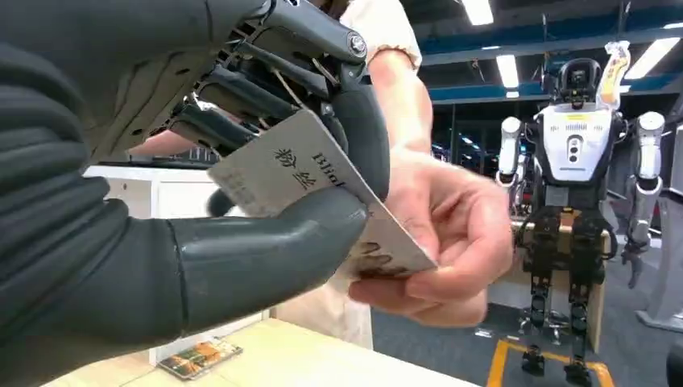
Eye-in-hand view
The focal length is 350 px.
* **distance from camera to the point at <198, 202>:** 0.460 m.
